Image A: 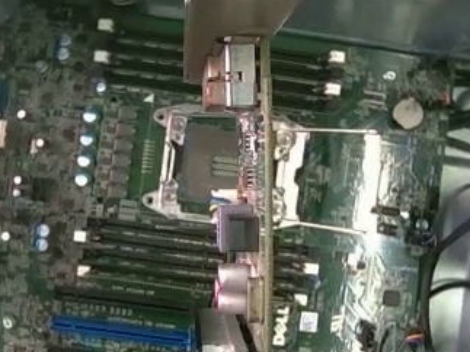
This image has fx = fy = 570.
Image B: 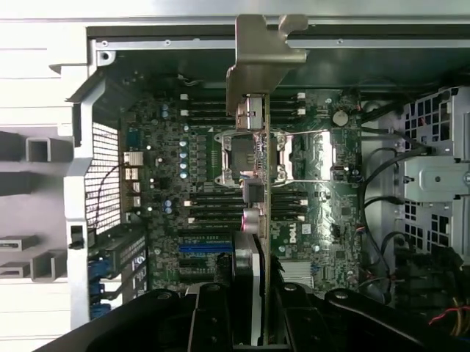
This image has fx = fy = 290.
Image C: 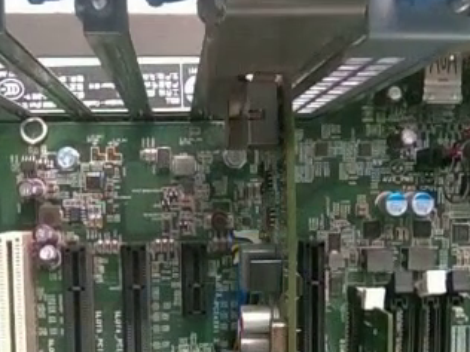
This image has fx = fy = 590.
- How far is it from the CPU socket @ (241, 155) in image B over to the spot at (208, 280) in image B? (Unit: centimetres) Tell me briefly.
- Best guess: 17 centimeters.
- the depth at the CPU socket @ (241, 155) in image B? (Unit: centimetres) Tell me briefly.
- About 38 centimeters from the camera.
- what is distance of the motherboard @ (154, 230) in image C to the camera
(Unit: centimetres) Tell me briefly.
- Roughly 20 centimeters.
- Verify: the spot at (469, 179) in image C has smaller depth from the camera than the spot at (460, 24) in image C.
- no
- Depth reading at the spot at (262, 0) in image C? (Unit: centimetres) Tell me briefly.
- Roughly 10 centimeters from the viewpoint.
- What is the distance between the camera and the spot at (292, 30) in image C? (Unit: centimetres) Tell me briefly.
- Close to 11 centimeters.
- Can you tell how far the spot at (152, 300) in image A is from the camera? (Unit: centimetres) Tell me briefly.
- Estimated at 37 centimeters.
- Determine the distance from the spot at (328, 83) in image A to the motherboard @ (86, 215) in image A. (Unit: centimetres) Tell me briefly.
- Somewhere around 18 centimeters.
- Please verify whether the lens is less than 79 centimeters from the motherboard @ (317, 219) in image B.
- yes
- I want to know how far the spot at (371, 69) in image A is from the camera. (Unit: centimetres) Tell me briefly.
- I'd say 39 centimeters.
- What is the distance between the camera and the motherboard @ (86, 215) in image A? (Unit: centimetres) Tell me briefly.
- I'd estimate 37 centimeters.
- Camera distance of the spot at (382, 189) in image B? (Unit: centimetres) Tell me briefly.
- The camera is 40 centimeters from the spot at (382, 189) in image B.
